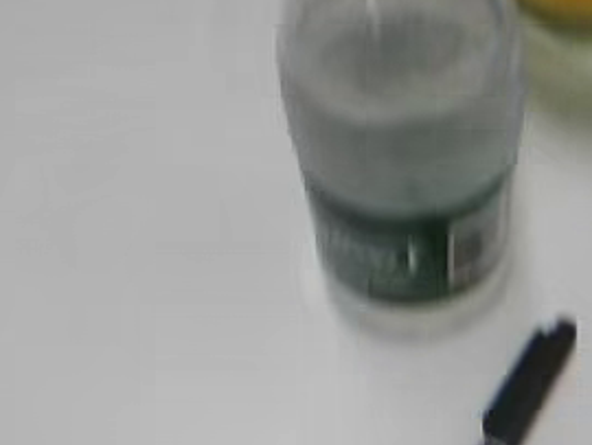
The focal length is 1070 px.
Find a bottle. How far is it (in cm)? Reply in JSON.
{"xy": [400, 31], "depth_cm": 22.8}
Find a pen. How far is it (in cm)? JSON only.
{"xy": [507, 421], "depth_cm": 31.1}
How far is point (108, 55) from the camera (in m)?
0.38
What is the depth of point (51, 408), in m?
0.32
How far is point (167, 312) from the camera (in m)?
0.34
